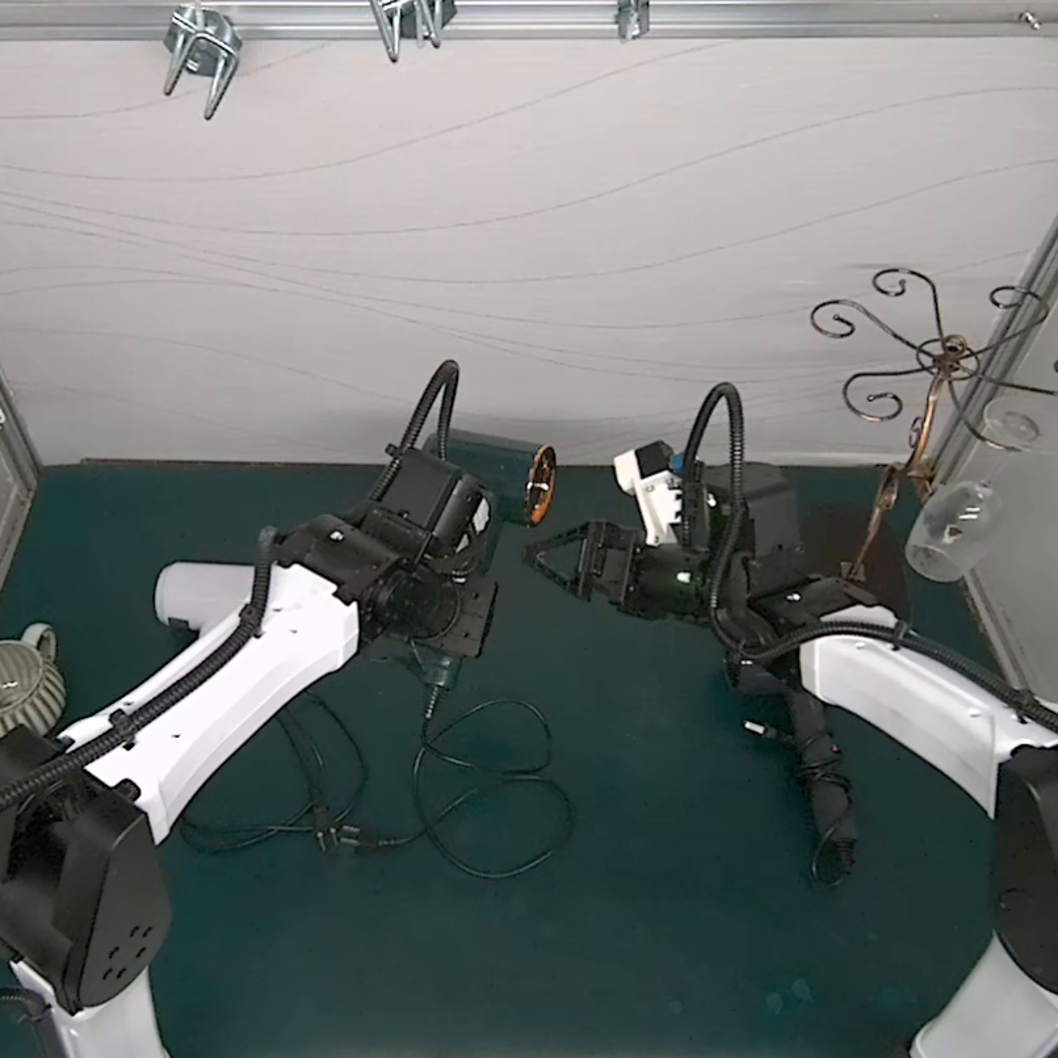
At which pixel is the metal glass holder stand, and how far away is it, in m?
(957, 373), 0.886 m
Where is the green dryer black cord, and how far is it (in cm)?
(352, 844), 91.4 cm
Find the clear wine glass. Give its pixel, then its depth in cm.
(951, 525), 87.4 cm
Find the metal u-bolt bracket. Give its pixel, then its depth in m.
(412, 1), 0.790 m
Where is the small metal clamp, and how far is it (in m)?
(632, 7), 0.800 m
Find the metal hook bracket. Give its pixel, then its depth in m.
(194, 32), 0.796 m
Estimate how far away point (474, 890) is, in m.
0.890
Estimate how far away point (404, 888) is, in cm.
90.5
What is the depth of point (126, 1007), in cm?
56.3
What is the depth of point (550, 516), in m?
0.881
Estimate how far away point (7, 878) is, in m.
0.482
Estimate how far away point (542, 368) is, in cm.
115.6
